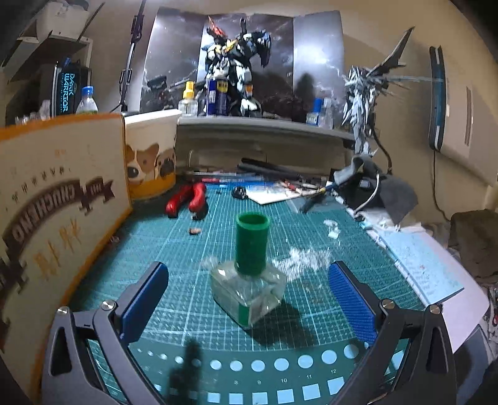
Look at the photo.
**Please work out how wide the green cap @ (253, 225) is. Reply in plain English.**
Around 1.8 cm, I'd say.

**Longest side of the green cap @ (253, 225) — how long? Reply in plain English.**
I make the green cap @ (253, 225) about 4.2 cm.

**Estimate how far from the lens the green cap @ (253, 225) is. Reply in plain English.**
Around 11.0 cm.

